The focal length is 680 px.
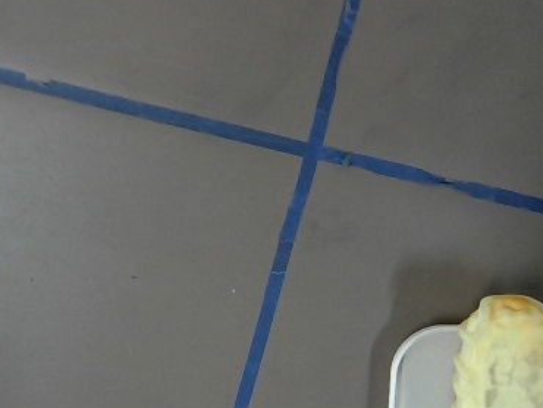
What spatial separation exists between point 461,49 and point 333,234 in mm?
142

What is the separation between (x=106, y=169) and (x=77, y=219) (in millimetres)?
38

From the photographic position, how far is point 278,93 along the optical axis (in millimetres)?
437

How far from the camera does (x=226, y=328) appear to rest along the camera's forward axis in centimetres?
45.8

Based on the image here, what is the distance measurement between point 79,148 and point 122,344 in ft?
0.438

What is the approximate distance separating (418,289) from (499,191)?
83 millimetres

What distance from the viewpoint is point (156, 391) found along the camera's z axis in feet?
1.505

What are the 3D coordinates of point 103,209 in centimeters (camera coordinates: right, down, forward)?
(-10.9, 0.3, 43.5)

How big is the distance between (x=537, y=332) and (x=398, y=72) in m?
0.181

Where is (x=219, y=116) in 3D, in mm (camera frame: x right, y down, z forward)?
(-33, -56, 435)

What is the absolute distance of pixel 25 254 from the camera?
17.05 inches

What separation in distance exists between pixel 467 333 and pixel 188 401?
0.188 metres

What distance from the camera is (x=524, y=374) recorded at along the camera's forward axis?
43.3cm

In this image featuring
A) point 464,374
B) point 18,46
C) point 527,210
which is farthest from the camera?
point 527,210

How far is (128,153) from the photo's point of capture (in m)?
0.431

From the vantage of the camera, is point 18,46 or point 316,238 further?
point 316,238

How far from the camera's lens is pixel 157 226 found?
0.441 metres

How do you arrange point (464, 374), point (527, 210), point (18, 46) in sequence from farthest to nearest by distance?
point (527, 210) > point (464, 374) > point (18, 46)

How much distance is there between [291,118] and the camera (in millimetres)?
441

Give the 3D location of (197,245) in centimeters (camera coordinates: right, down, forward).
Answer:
(-4.9, 2.8, 44.6)

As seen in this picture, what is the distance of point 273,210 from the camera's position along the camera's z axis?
44.9 centimetres

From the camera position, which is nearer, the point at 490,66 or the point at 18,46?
the point at 18,46

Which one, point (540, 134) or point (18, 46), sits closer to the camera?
point (18, 46)
